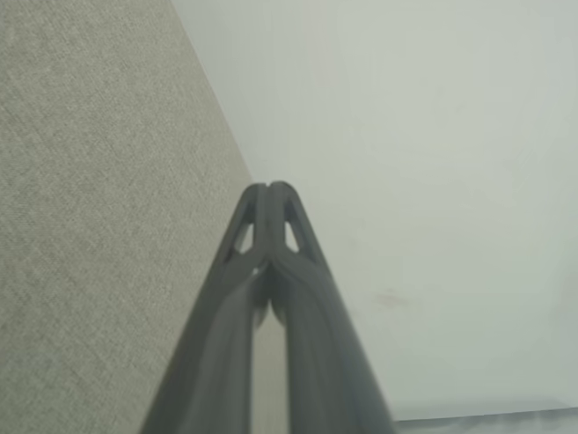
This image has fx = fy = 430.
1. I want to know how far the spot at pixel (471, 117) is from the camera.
approximately 654 millimeters
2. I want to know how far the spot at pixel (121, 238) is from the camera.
approximately 239 millimeters
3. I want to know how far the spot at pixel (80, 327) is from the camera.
approximately 206 millimeters
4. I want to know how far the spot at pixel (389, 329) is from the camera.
approximately 1020 millimeters
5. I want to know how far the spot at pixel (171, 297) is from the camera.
approximately 274 millimeters
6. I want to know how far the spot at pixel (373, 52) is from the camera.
approximately 598 millimeters
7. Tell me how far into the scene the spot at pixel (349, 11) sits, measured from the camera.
approximately 562 millimeters
